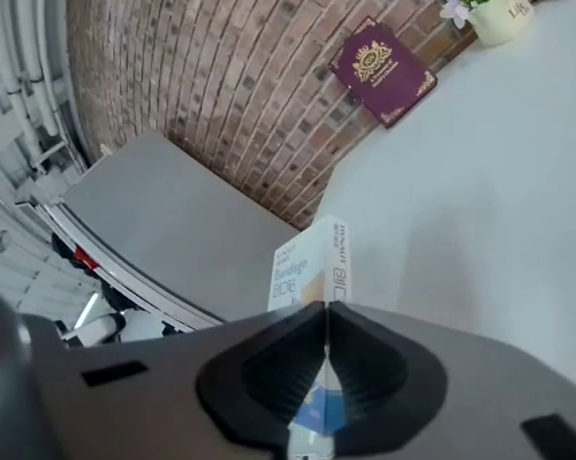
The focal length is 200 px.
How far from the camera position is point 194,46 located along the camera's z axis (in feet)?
1.651

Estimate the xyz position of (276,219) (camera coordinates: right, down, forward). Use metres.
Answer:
(-0.053, -0.046, 0.935)

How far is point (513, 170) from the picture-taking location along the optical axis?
0.345ft

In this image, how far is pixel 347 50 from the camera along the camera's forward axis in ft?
1.123

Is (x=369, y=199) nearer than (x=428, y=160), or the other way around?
(x=428, y=160)

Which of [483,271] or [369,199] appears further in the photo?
[369,199]

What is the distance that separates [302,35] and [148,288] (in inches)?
33.80

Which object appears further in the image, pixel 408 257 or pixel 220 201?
pixel 220 201

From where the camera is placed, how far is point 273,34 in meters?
0.407

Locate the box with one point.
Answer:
[308, 264]

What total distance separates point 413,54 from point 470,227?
15.18 inches

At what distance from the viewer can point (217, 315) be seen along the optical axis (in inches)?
26.80

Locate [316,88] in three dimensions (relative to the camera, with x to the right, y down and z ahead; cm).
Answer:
(7.0, -40.3, 49.0)

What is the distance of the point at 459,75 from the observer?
0.754ft

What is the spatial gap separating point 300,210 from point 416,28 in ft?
2.650

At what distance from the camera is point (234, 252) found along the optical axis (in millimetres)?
793

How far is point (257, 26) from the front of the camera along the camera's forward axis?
401mm

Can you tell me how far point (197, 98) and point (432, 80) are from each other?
0.787 m
